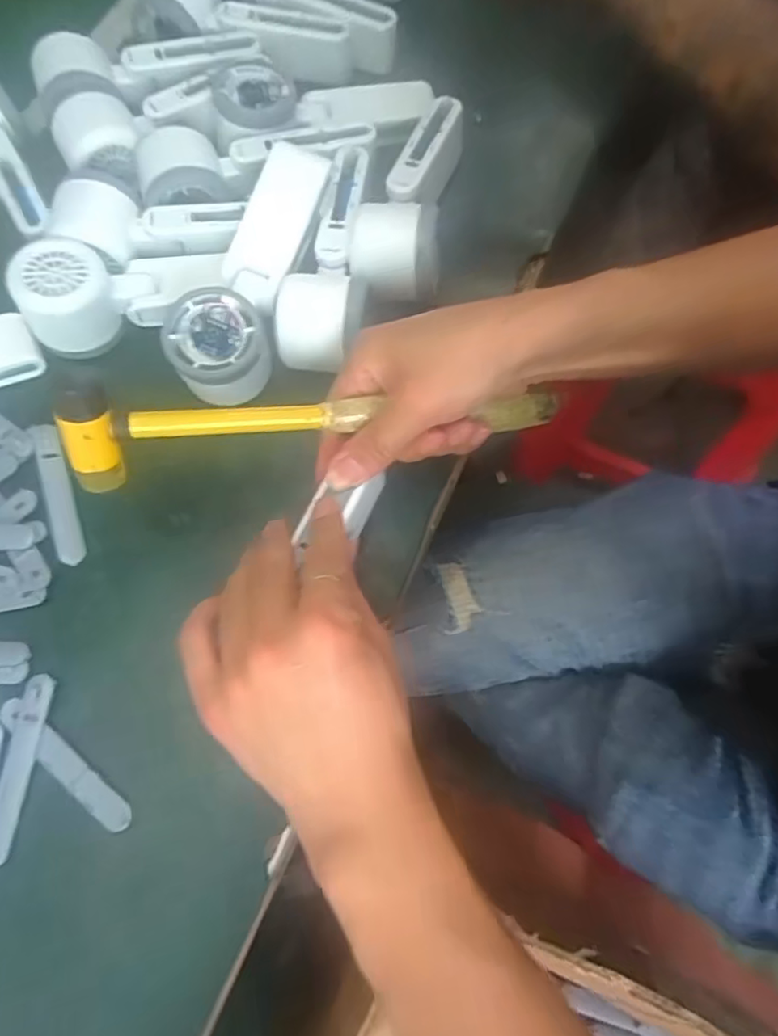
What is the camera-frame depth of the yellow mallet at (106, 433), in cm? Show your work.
Edge pixels: (54, 411), (553, 417)
Actual size parallel to the image plane ≈ 26.7 cm
Size in pixels = √((553 - 54)² + (417 - 411)²) = 499 px
Focal length ≈ 610 px
Depth = focal length · actual size / size in pixels = 610 · 26.7 / 499 = 32.6 cm
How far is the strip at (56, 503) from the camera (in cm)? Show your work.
Edge pixels: (40, 425), (74, 566)
Actual size parallel to the image plane ≈ 9.1 cm
Size in pixels = √((74 - 40)² + (566 - 425)²) = 145 px
Depth = focal length · actual size / size in pixels = 610 · 9.1 / 145 = 38.3 cm
